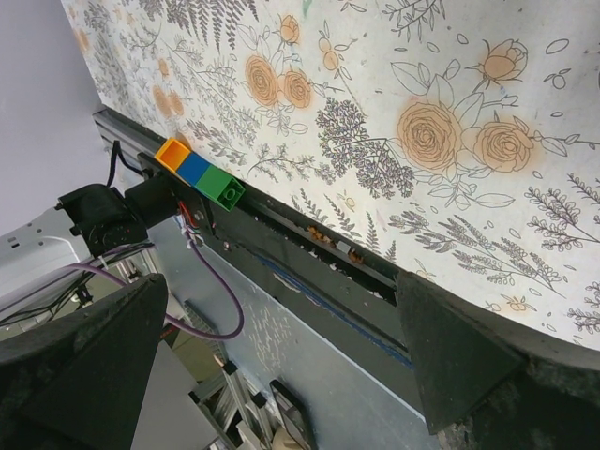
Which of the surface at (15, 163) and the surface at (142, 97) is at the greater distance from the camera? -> surface at (15, 163)
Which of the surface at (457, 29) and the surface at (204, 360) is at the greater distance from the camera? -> surface at (204, 360)
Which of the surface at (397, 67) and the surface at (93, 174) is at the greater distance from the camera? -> surface at (93, 174)
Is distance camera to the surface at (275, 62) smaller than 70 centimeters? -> yes
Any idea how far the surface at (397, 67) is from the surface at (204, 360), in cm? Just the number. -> 265.9
